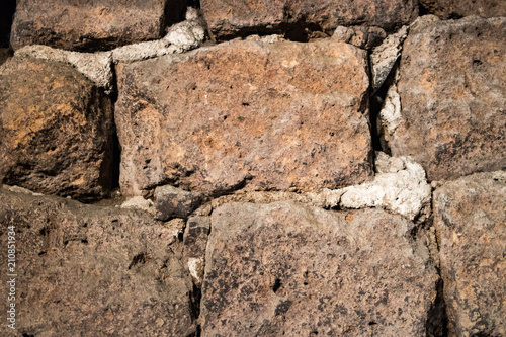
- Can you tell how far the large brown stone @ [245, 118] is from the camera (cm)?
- 83 centimetres
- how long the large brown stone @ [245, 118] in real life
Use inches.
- 14 inches
